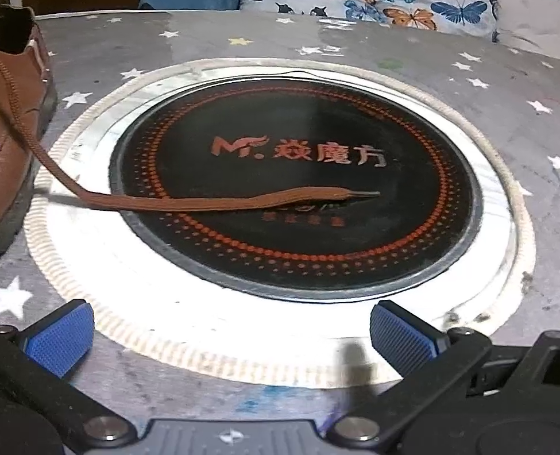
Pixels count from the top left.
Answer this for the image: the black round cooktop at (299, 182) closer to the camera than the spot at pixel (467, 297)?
no
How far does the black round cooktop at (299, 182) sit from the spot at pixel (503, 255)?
12.3 centimetres
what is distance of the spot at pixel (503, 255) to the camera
20.7 centimetres
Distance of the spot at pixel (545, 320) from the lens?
17.2 centimetres
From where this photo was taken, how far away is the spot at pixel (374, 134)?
29.4 centimetres
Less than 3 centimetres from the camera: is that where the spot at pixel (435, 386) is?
no
